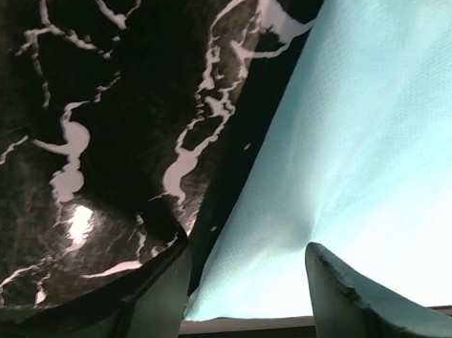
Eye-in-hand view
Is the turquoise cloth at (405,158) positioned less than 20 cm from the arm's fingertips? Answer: Yes.
